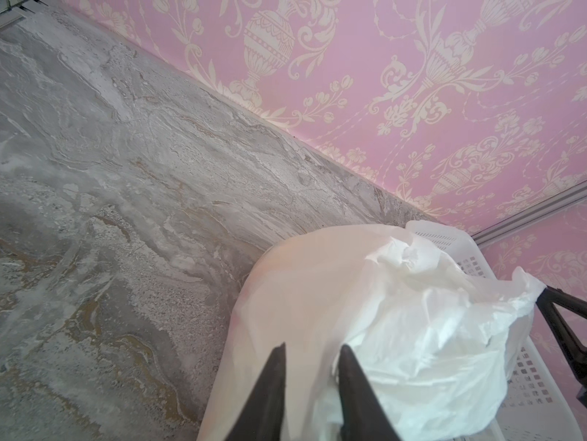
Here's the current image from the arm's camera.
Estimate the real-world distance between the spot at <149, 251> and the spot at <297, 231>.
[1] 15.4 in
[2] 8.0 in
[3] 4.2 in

2

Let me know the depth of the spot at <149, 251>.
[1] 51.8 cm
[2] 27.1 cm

2

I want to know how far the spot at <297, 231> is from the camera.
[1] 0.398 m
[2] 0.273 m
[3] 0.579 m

1

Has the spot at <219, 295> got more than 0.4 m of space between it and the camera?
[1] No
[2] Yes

1

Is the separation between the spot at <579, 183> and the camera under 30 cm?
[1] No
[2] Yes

1

